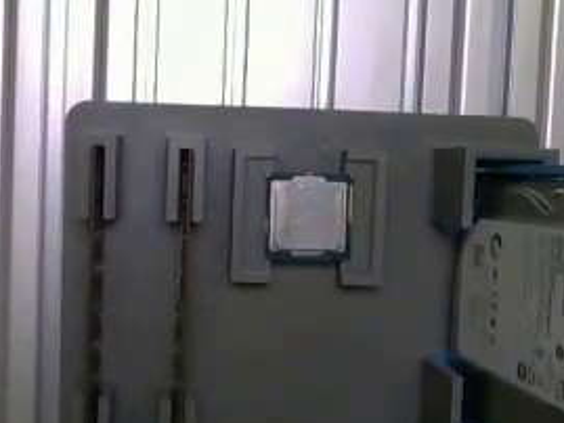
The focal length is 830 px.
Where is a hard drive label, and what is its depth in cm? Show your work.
Location: (539, 310)
Edge pixels: (523, 389), (542, 222)
Span in pixels = √((542 - 523)² + (389 - 222)²) = 168 px
True span ≈ 5.9 cm
Distance from the camera = focal length × true span / span in pixels = 830 × 5.9 / 168 = 29.1 cm
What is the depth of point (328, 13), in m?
0.361
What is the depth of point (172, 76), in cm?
36.2
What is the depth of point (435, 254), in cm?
35.9
